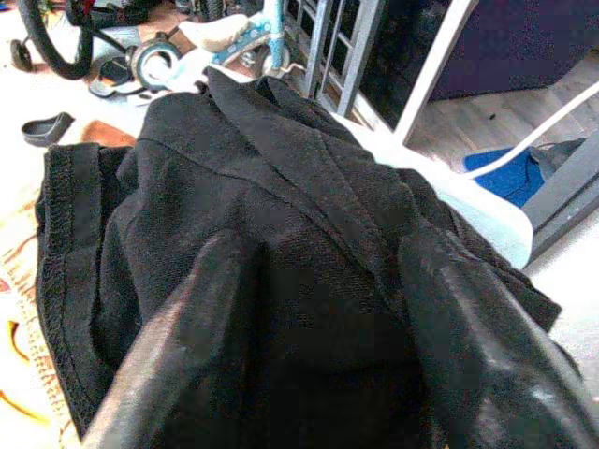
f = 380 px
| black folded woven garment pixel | (282, 215) |
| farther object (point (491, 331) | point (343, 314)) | point (343, 314) |
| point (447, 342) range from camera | 6.7 cm |
